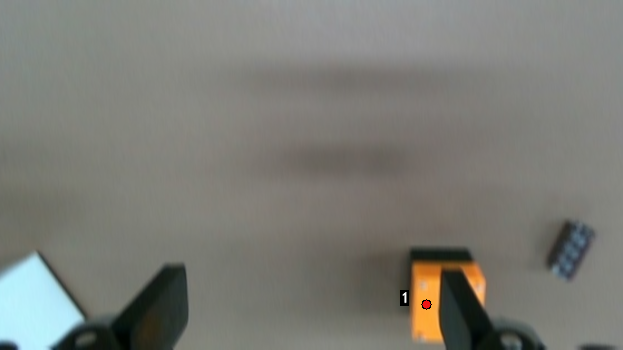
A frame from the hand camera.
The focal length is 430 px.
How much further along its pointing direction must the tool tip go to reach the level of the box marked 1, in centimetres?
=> Looks like 28.1 centimeters.
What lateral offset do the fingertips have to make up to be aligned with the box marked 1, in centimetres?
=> That's 10.0 centimeters to the right.
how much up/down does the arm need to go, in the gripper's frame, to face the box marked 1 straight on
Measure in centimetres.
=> Offset is 17.1 centimeters down.
